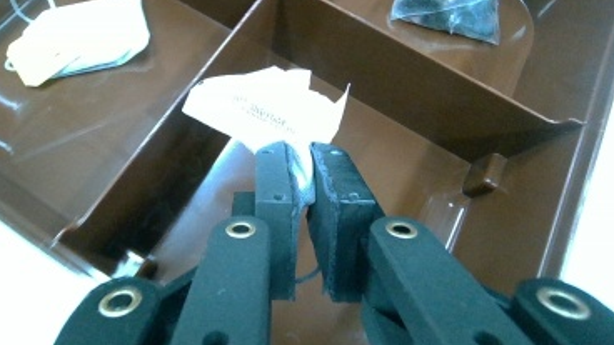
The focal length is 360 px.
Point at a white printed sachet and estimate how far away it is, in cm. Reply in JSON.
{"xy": [84, 37], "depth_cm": 17.3}
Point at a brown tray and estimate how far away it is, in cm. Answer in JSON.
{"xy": [80, 157], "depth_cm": 16.2}
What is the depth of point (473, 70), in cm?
19.4
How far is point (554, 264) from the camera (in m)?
0.107
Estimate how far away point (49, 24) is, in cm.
17.4
